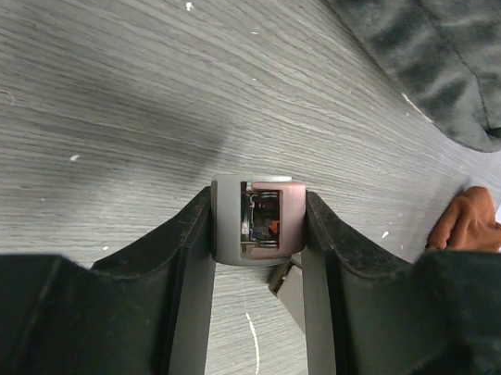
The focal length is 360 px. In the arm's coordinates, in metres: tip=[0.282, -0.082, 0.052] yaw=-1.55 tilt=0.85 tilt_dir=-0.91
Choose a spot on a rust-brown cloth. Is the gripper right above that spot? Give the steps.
Rust-brown cloth: pixel (469, 226)
Where the gripper would land: (201, 163)
Offset right in the picture ≈ 0.382 m
Offset up in the picture ≈ -0.196 m
Picture right, in the arm's axes = (cos(yaw), sin(yaw)) = (cos(-1.55), sin(-1.55)) = (0.021, -1.000)
Picture up, in the arm's axes = (-sin(yaw), cos(yaw)) = (1.000, 0.021)
Move = offset right × picture right + offset up × picture up = 0.382 × (0.021, -1.000) + (-0.196) × (1.000, 0.021) = (-0.188, -0.386) m
New position = tip + move = (0.282, -0.082) + (-0.188, -0.386) = (0.094, -0.468) m
Distance to move = √((-0.188)² + (-0.386)²) = 0.429 m
Lined up (within 0.02 m)? 0.429 ≥ 0.02, so no
